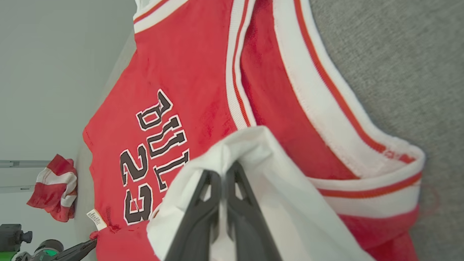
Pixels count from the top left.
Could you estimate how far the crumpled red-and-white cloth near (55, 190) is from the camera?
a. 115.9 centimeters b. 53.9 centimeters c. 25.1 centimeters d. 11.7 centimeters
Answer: b
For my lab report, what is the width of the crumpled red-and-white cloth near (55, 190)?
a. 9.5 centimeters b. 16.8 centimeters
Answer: a
